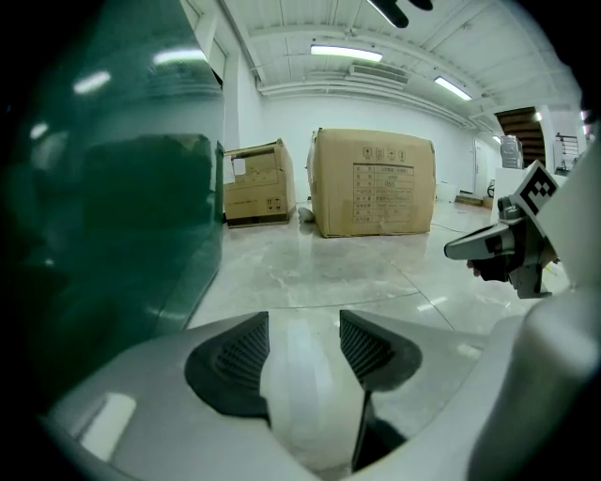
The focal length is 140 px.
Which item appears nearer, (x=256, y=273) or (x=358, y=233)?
(x=256, y=273)

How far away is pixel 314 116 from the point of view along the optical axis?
7.960 ft

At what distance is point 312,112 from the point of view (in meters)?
2.392

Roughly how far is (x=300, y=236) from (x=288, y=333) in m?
0.490

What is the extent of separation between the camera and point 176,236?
18.5 cm

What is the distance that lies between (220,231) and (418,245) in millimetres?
716

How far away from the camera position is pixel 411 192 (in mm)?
503

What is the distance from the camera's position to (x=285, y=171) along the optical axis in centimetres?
82.5

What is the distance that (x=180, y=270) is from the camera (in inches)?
7.73

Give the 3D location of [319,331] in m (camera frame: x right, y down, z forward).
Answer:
(0.029, 0.142, 0.203)

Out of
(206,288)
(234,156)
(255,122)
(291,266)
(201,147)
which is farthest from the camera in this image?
(255,122)

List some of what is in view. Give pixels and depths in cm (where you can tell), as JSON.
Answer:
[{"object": "dark green bathtub", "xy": [114, 217]}, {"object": "smaller brown cardboard box", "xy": [256, 183], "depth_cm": 84.5}]

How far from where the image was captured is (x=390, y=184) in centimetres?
50.0

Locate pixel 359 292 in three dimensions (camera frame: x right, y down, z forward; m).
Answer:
(0.122, 0.106, 0.278)

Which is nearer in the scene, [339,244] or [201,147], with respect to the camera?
[201,147]

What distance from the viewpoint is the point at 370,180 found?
0.502 m

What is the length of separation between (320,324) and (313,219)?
2.542ft

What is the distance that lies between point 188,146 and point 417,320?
0.502 metres
